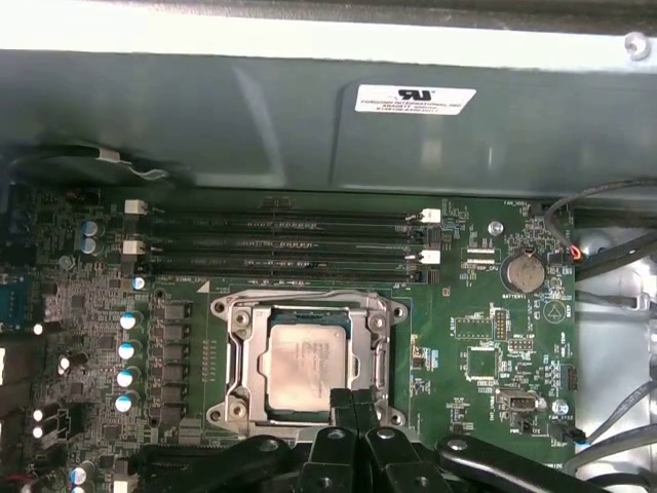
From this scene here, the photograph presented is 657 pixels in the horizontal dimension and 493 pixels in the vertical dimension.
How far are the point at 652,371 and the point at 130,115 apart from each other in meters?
0.291

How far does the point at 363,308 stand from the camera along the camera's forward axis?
209mm

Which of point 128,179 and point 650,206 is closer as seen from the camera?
point 128,179

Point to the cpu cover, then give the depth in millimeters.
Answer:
(237,353), 208 millimeters

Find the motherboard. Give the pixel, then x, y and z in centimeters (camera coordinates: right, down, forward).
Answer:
(471,338), at (7.8, 4.6, 21.6)

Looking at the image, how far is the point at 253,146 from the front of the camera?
15.8 centimetres

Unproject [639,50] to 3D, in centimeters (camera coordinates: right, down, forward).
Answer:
(5.6, -3.6, 7.2)

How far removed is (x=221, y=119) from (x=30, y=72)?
5.1 cm

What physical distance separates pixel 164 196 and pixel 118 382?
100 millimetres

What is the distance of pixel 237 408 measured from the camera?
207mm

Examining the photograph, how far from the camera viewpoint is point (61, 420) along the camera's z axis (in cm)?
19.9

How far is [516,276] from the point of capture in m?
0.213

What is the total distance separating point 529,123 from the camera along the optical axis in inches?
4.88

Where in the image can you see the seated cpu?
[307, 353]

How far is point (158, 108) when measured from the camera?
125mm

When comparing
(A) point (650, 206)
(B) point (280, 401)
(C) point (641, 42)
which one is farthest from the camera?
(A) point (650, 206)

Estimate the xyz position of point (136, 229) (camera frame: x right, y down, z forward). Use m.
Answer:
(-0.094, -0.011, 0.200)

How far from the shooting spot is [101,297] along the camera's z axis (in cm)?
21.3

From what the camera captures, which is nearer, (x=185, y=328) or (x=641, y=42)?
(x=641, y=42)

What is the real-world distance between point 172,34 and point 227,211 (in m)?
0.151
